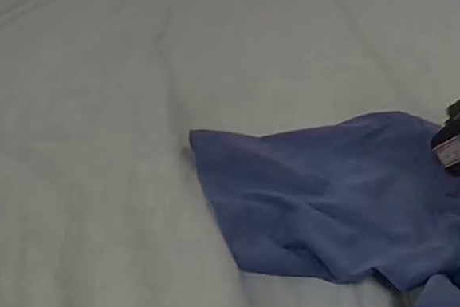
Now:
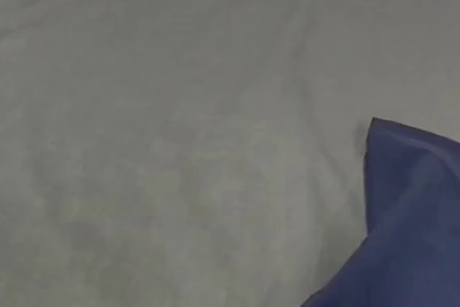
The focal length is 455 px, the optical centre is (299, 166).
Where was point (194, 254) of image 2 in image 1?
[98, 148]
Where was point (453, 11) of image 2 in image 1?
out of view
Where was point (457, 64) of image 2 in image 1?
[281, 28]
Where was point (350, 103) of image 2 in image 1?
[197, 60]
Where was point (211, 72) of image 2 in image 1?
[97, 59]
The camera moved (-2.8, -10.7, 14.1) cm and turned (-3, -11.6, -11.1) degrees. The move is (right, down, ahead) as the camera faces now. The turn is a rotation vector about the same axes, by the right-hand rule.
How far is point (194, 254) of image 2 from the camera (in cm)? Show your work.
Match in image 1: (98, 148)
Lens distortion: too large to triangulate
Depth by eye ≈ 24.1 cm
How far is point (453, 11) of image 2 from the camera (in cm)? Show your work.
Match in image 1: out of view, so can't triangulate
Depth by eye ≈ 59.8 cm
